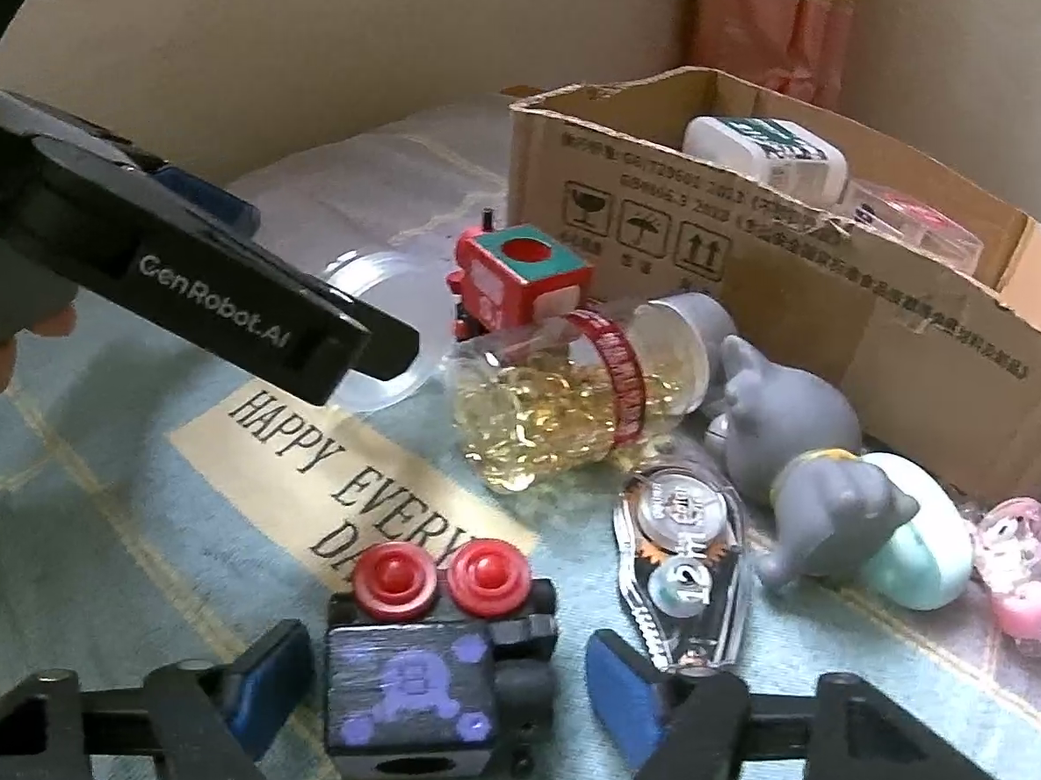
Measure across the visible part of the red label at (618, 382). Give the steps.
Actual size ~ 3.9 cm
Edges: (591, 311), (639, 436)
Size in the image = sqrt((639 - 591)**2 + (436 - 311)**2) = 134 px
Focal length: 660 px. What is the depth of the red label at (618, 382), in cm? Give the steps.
Distance from the camera = focal length * actual size / size in the image = 660 * 3.9 / 134 = 19.2 cm
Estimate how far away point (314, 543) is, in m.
0.18
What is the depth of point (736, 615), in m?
0.16
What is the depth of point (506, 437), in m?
0.18
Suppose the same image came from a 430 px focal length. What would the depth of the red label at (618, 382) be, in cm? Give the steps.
Distance from the camera = focal length * actual size / size in the image = 430 * 3.9 / 134 = 12.5 cm
